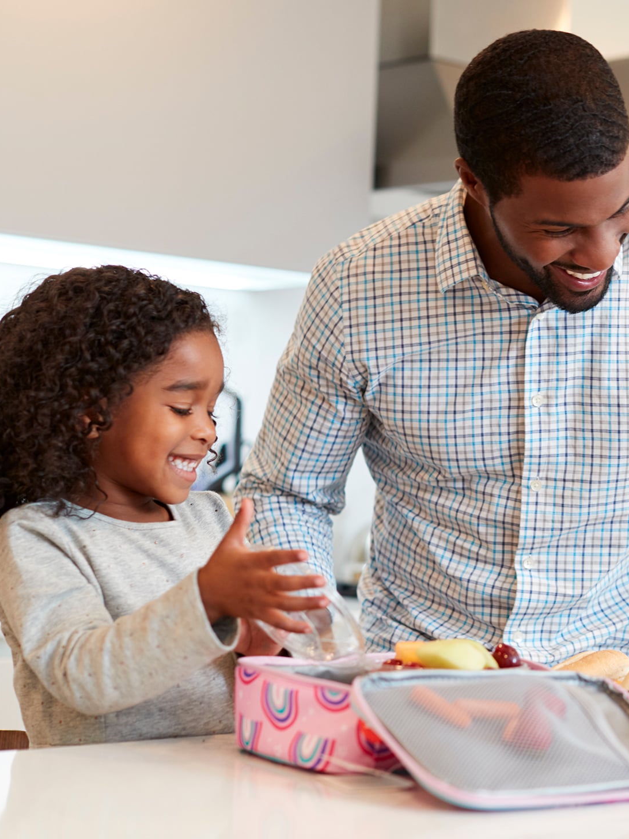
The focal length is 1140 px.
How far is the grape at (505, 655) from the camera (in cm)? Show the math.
Edge pixels: (492, 655), (519, 655)
True size ≈ 2.1 cm
Size in pixels = 519 − 492 = 27 px
Depth = focal length × true size ÷ size in pixels = 1140 × 2.1 ÷ 27 = 88.7 cm
